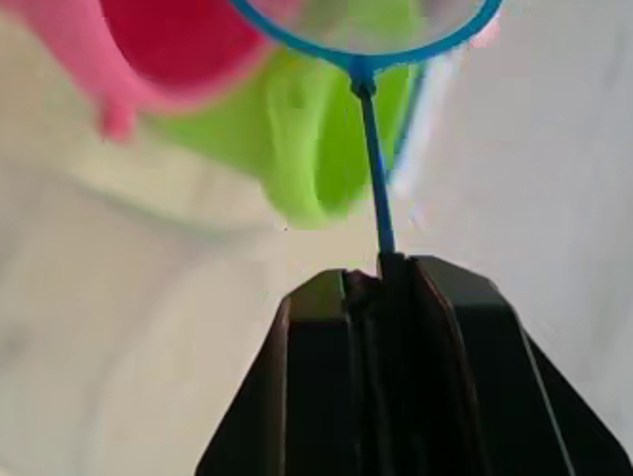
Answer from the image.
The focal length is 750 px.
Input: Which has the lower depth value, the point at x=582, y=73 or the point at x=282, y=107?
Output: the point at x=282, y=107
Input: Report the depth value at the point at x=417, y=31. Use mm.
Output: approx. 180 mm
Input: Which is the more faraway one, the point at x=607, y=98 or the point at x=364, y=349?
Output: the point at x=607, y=98
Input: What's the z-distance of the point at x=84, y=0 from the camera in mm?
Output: approx. 154 mm
